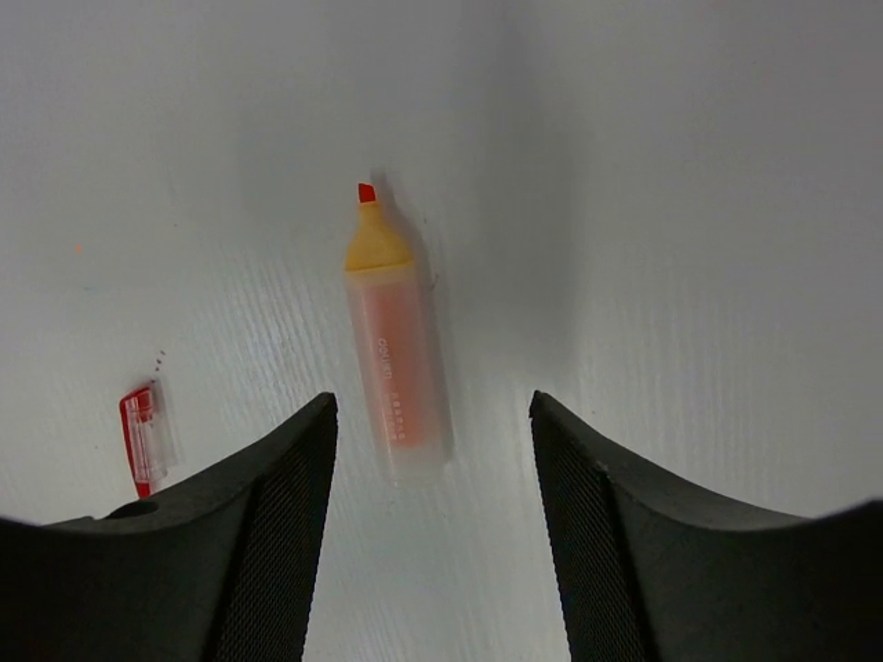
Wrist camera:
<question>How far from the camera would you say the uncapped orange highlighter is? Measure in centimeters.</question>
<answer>18.7 cm</answer>
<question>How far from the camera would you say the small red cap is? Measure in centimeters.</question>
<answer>20.2 cm</answer>
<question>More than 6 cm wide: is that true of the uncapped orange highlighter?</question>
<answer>no</answer>
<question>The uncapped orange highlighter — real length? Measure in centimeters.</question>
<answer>10.6 cm</answer>
